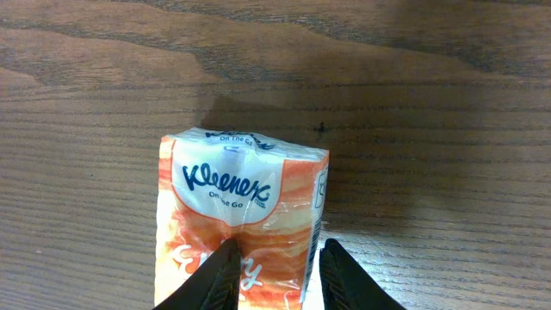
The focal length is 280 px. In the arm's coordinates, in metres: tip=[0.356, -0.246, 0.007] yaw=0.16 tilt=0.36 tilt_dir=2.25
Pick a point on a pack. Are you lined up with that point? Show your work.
Pack: at (233, 184)
Where the gripper would land: (275, 254)
Gap right in the picture ≈ -0.010 m
Gap up in the picture ≈ 0.027 m
Picture right, in the arm's axes = (cos(yaw), sin(yaw)) = (cos(0.16), sin(0.16)) = (0.987, 0.159)
Picture up, in the arm's axes = (-sin(yaw), cos(yaw)) = (-0.159, 0.987)
Move = gap right · picture right + gap up · picture up = -0.010 · (0.987, 0.159) + 0.027 · (-0.159, 0.987) = (-0.014, 0.025) m
Goal = tip + move = (0.356, -0.246) + (-0.014, 0.025) = (0.342, -0.221) m
Distance to move = √((-0.014)² + 0.025²) = 0.029 m
Lined up (within 0.02 m)? 0.029 ≥ 0.02, so no
